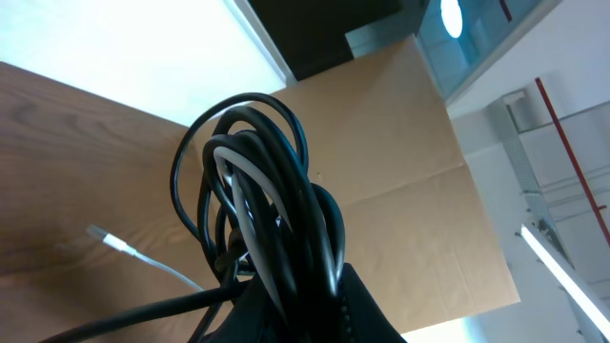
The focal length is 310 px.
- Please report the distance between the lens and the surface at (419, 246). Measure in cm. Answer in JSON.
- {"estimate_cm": 86.4}
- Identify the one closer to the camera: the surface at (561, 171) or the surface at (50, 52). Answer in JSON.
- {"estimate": "surface at (50, 52)"}
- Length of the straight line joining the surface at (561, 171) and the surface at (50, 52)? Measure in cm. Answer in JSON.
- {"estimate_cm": 311.1}
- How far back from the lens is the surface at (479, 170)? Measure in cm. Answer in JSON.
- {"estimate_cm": 298.2}
